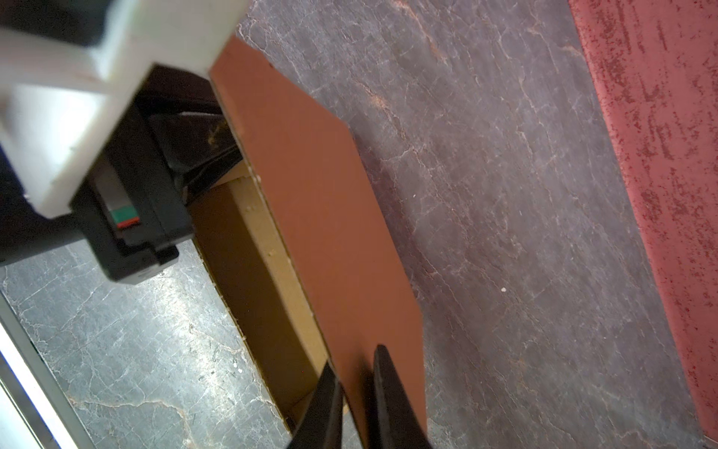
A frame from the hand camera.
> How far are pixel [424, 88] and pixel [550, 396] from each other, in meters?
0.424 meters
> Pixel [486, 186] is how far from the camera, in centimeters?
32.4 centimeters
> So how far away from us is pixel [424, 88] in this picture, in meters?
0.301 meters
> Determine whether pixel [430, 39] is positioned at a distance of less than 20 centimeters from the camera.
no
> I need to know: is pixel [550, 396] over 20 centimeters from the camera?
yes
